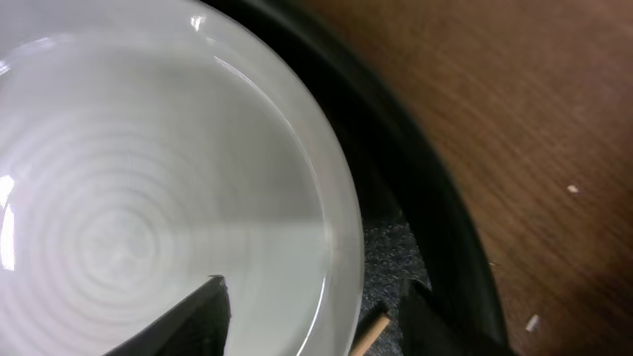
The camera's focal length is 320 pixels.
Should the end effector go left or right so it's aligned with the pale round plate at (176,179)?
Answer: left
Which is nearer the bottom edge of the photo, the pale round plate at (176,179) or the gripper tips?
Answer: the gripper tips
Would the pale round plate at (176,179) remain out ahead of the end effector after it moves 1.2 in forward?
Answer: yes
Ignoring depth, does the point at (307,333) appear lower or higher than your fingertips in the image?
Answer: lower
